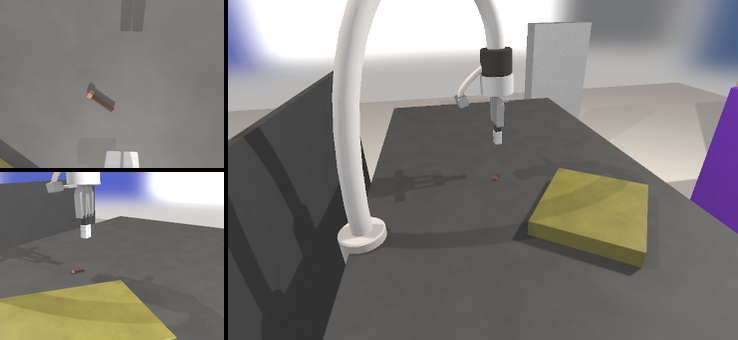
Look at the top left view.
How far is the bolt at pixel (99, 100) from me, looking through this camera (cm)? 20
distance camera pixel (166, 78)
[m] 0.20
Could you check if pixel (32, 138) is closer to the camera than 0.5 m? yes
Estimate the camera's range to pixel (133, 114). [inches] 8
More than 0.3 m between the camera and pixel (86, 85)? no
